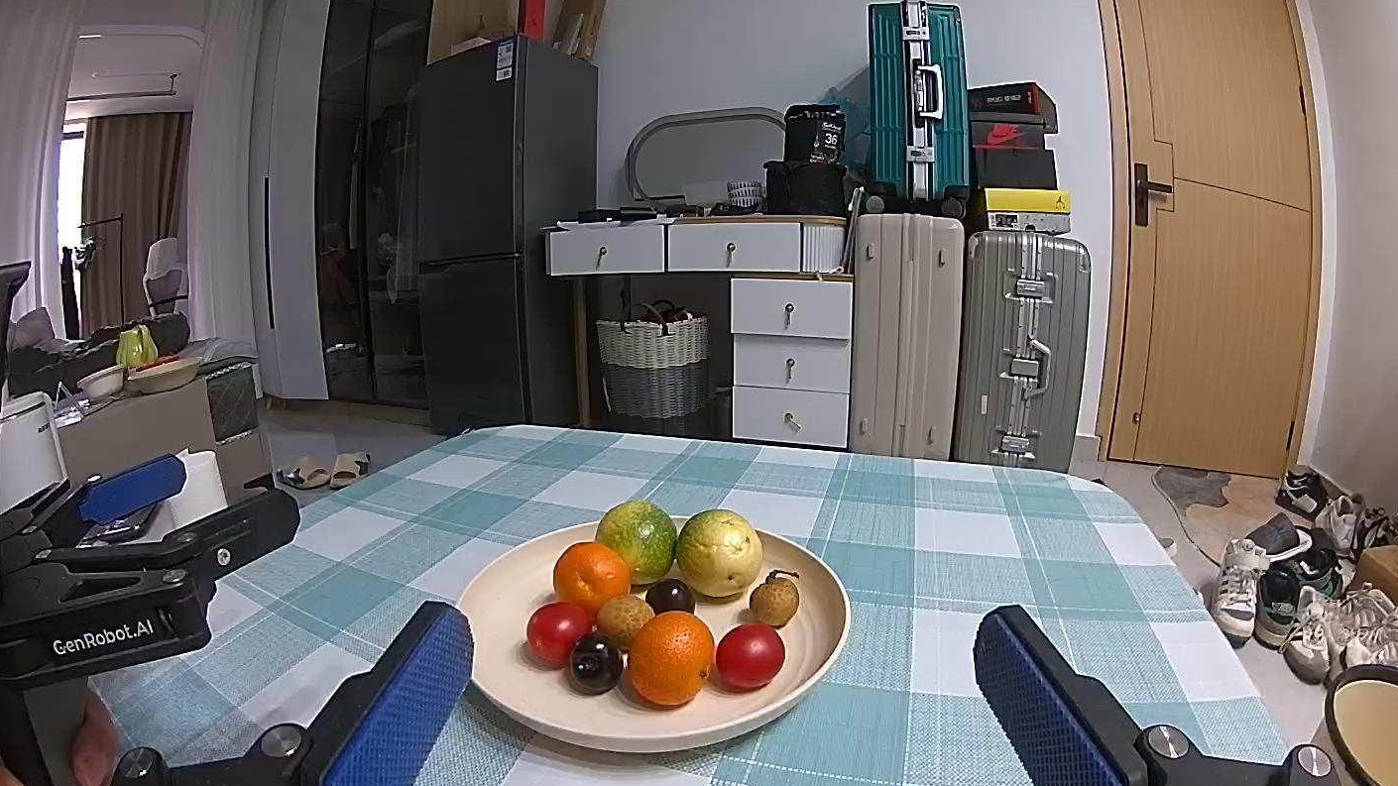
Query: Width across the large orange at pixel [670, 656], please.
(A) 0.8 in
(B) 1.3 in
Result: (B) 1.3 in
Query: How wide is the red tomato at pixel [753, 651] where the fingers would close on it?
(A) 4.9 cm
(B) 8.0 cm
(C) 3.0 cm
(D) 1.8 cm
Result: (C) 3.0 cm
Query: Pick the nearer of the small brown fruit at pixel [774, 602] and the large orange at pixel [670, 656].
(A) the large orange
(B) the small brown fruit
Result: (A) the large orange
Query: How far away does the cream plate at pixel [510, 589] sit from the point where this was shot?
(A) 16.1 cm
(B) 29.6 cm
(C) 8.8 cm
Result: (B) 29.6 cm
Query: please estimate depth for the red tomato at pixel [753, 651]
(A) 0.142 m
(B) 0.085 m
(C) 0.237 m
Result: (C) 0.237 m
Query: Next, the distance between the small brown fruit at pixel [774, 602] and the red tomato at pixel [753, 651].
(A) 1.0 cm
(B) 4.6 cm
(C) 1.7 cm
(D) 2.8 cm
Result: (B) 4.6 cm
